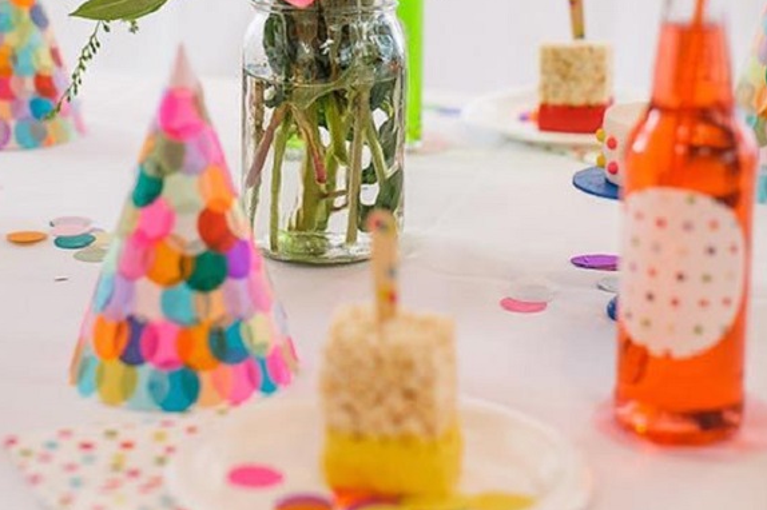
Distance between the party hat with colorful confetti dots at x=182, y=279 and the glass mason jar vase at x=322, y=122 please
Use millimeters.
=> Straight line: 231 mm.
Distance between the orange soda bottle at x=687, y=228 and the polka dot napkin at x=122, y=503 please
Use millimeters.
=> Straight line: 273 mm.
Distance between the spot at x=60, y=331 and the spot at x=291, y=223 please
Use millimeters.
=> Straight line: 168 mm.
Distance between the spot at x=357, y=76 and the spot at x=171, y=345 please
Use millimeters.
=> Straight line: 262 mm.
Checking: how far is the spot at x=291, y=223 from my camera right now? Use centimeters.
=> It's 142.2 cm away.
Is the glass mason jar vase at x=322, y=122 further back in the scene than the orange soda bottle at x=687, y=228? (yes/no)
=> Yes
